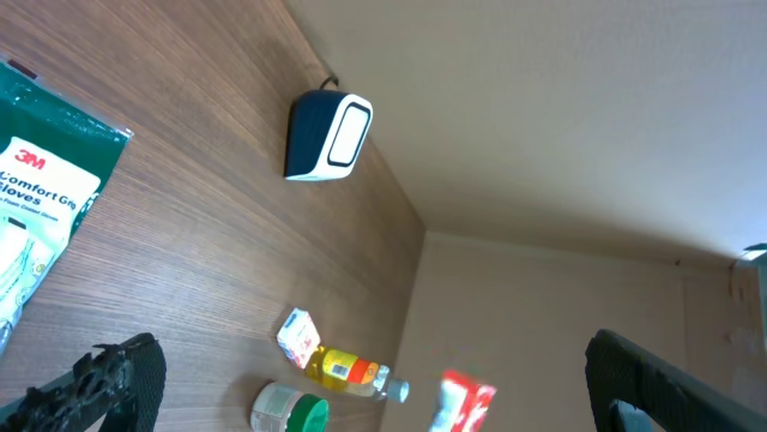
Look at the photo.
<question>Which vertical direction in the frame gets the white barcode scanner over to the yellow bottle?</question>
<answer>down</answer>
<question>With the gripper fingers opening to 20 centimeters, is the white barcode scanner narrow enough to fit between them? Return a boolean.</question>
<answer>true</answer>
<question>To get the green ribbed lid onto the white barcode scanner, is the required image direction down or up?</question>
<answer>up</answer>
